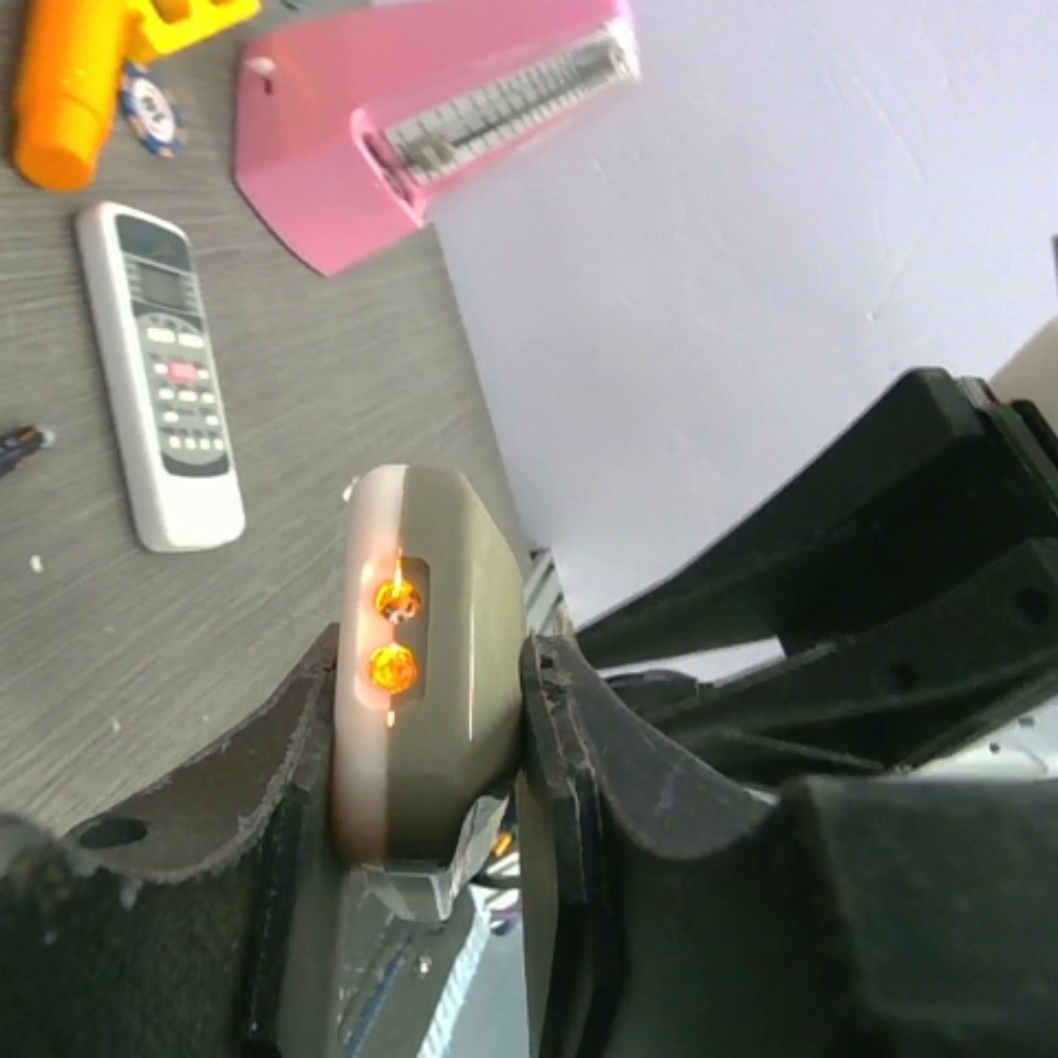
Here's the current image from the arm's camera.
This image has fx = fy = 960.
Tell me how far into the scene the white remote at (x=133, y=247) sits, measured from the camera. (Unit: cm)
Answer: 36.2
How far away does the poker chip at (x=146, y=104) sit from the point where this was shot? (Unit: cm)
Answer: 41.4
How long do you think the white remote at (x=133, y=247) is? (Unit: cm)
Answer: 13.4
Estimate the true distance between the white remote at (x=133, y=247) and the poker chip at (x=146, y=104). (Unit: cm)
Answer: 9.5
